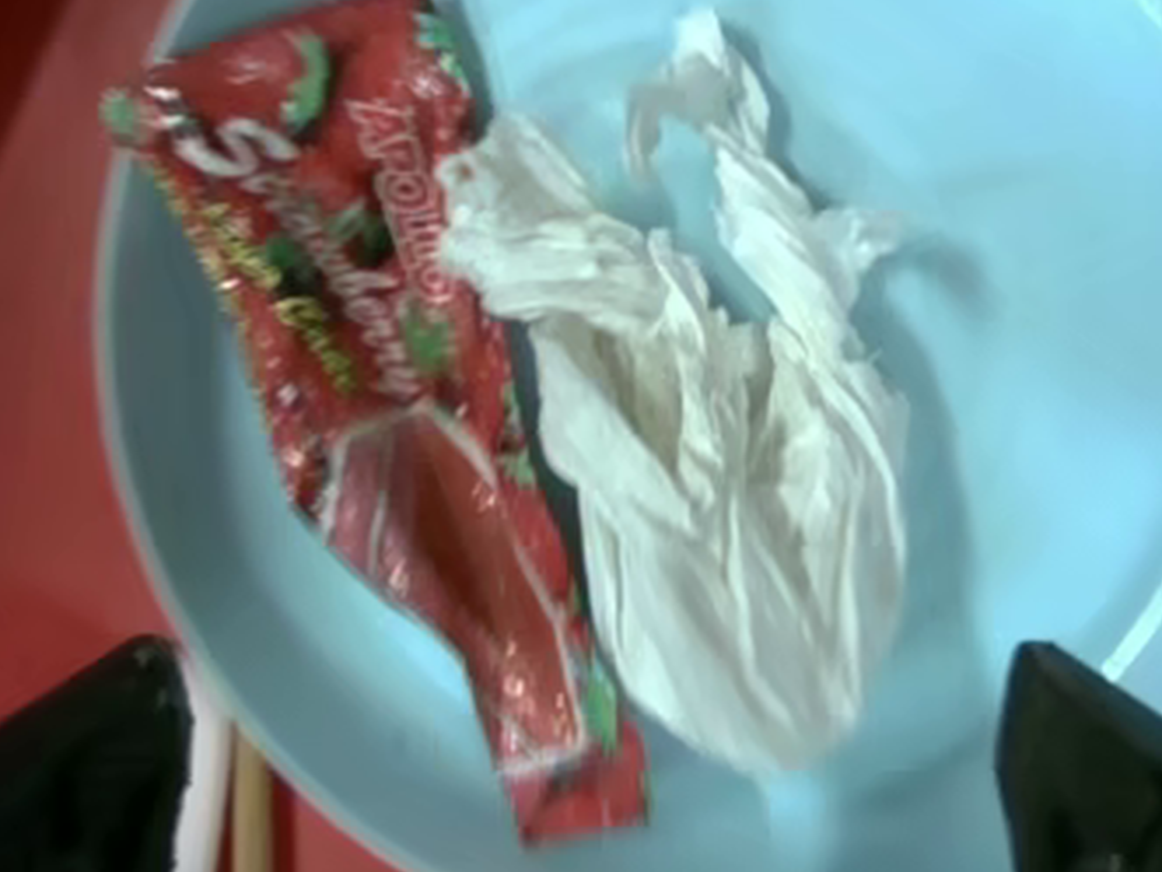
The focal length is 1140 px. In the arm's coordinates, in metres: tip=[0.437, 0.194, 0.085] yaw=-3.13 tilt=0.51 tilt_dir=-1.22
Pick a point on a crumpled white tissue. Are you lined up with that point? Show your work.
Crumpled white tissue: pixel (705, 474)
Where the gripper would land: (678, 545)
Offset right in the picture ≈ 0.003 m
Offset up in the picture ≈ 0.009 m
Picture right, in the arm's axes = (cos(yaw), sin(yaw)) = (cos(-3.13), sin(-3.13)) = (-1.000, -0.012)
Picture up, in the arm's axes = (-sin(yaw), cos(yaw)) = (0.012, -1.000)
Move = offset right × picture right + offset up × picture up = 0.003 × (-1.000, -0.012) + 0.009 × (0.012, -1.000) = (-0.003, -0.009) m
New position = tip + move = (0.437, 0.194) + (-0.003, -0.009) = (0.434, 0.185) m
Length of the move = √((-0.003)² + (-0.009)²) = 0.009 m
Lined up (within 0.02 m)? 0.009 < 0.02, so yes
